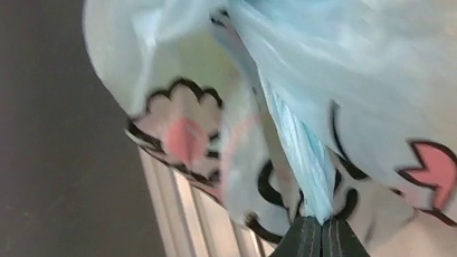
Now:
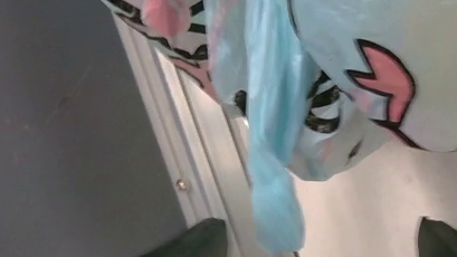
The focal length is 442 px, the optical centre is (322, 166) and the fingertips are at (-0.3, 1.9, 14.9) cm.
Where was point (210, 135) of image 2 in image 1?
[211, 224]
